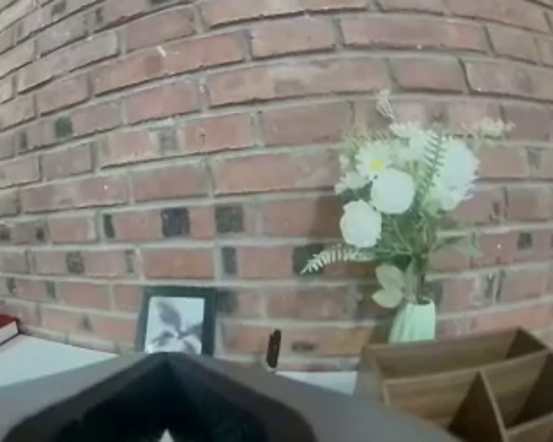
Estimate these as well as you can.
(1) Compute the depth of the point at (161,15) in camera coordinates. I need it in inches.
Solution: Approximately 12.1 in.
(2) Can you tell how far the point at (352,135) is from the camera? I need it in inches.
Solution: It's 13.6 in away.
(3) How far back from the lens is the point at (285,243)? I need it in inches.
Solution: Close to 14.1 in.
(4) How far apart, point to point, are the point at (214,289) and the point at (267,78)? I need it in inches.
Solution: Estimated: 11.3 in.
(5) Estimate the camera's range to the point at (357,29). I need it in inches.
Solution: Roughly 13.0 in from the viewpoint.
(6) Depth estimate for the point at (267,78), please. I need it in inches.
Solution: The depth is 13.1 in.
(7) How much is the distance from the point at (357,29) to the point at (46,304)? I need it in inches.
Solution: 26.5 in
